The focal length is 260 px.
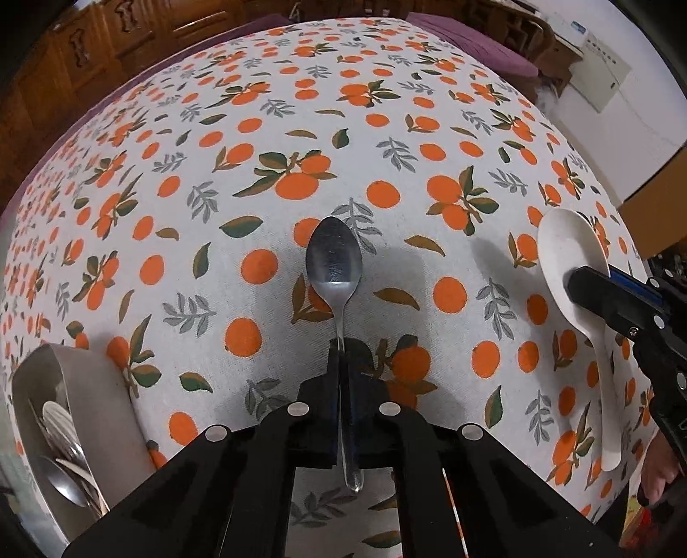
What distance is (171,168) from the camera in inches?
6.53

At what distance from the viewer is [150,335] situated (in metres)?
0.13

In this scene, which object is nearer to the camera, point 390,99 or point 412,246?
point 412,246

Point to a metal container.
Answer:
[107, 398]

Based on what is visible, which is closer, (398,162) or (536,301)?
(536,301)

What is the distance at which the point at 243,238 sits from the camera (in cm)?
14.7

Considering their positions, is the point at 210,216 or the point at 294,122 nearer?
the point at 210,216

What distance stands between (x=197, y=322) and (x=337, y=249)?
89 millimetres

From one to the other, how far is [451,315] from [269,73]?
0.30 m

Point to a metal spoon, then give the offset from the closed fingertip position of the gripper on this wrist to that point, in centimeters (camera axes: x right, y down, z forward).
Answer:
(335, 257), offset (-0.4, -5.2, 0.1)

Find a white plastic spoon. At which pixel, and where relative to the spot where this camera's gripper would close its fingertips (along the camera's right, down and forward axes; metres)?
(563,245), offset (0.092, -0.054, -0.050)

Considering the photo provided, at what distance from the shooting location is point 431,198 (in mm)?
159

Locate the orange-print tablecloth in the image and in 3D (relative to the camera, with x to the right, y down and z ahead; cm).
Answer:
(266, 107), at (-6.8, -16.3, 18.5)

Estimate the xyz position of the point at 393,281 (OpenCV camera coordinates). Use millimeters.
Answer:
(27, -6, 142)

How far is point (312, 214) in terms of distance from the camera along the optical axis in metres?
0.15

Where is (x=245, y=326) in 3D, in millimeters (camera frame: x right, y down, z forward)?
(-52, 18, 133)

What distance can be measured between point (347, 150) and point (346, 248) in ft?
0.28

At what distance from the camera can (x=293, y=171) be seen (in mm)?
162

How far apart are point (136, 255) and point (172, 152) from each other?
0.10 meters

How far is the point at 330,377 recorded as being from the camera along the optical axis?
0.10 m

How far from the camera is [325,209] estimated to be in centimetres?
15.4
